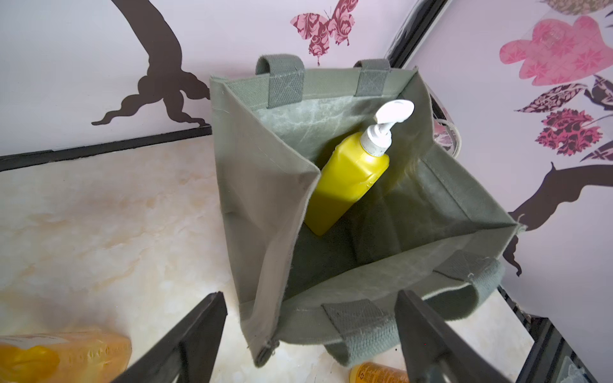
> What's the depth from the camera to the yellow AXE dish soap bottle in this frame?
~276 mm
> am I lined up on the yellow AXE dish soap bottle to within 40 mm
no
